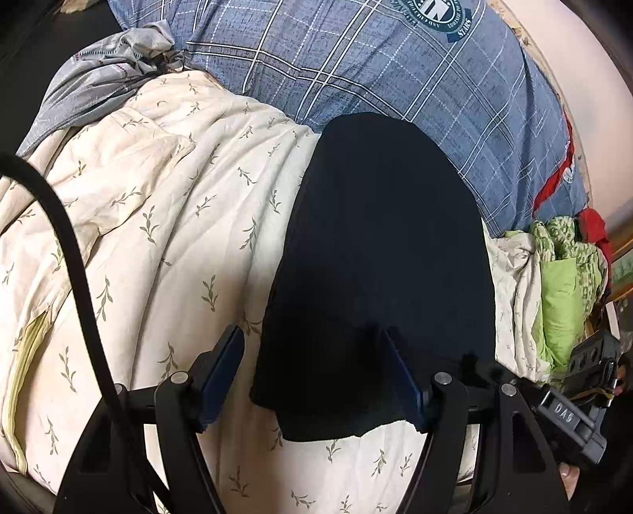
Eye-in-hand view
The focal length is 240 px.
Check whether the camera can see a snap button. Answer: No.
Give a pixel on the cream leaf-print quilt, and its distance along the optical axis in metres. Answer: (166, 237), 0.15m
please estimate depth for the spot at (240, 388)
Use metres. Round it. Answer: About 0.15m.
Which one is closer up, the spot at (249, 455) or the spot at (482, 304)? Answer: The spot at (249, 455) is in front.
